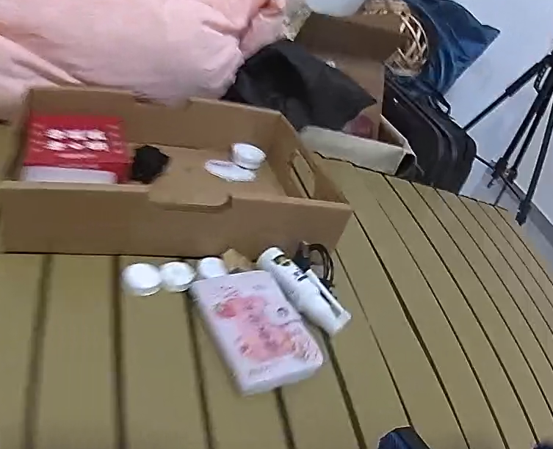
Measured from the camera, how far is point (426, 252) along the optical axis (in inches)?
22.53

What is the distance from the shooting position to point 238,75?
25.83 inches

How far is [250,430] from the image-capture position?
285mm

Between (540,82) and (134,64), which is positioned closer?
(134,64)

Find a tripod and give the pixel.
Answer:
(548, 104)

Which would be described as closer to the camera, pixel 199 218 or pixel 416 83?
pixel 199 218

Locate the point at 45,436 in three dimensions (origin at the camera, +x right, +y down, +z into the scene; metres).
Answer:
(-0.137, 0.127, 0.226)

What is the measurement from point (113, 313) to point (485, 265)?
20.75 inches

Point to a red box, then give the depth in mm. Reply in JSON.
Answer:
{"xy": [78, 147], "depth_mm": 427}

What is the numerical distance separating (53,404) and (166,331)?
0.105 m

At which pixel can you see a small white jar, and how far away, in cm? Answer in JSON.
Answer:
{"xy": [247, 155], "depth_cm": 55.3}

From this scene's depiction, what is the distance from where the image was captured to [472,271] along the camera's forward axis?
587 mm

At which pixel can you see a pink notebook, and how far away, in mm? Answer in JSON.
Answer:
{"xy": [256, 331], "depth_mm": 339}

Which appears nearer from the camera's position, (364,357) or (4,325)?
(4,325)

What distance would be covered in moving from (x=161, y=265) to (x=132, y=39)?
284 millimetres

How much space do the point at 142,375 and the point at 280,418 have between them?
0.342 feet

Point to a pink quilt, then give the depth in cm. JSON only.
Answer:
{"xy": [71, 9], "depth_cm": 44.1}

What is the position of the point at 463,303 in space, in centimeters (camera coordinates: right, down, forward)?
(23.0, 8.6, 51.3)

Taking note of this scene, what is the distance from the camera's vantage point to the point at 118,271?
14.01 inches

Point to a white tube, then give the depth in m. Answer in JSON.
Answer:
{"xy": [302, 287], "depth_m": 0.385}

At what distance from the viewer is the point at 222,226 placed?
0.385m

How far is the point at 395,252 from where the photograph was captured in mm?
540

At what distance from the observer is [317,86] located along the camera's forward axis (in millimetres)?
645
